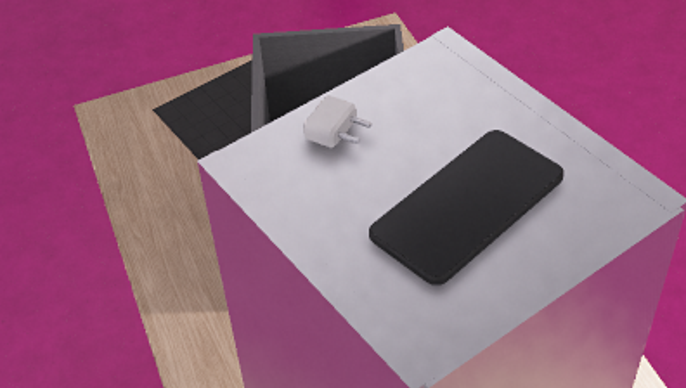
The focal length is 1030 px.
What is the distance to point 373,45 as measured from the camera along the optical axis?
1.406m

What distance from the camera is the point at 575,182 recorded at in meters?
0.742

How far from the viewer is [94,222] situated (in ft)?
8.632

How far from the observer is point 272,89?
145.5cm

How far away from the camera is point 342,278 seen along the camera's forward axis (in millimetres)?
693

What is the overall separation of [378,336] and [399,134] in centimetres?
18.5

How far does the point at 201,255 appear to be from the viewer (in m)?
1.418

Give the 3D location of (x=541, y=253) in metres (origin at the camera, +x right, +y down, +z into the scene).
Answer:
(0.133, 0.040, 0.700)

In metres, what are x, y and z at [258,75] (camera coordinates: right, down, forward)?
(-0.110, -0.155, 1.340)

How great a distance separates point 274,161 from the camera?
769 mm

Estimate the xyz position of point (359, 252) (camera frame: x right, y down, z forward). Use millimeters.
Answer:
(11, 40, 707)

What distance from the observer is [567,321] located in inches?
27.91

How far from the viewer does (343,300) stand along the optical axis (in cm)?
68.0
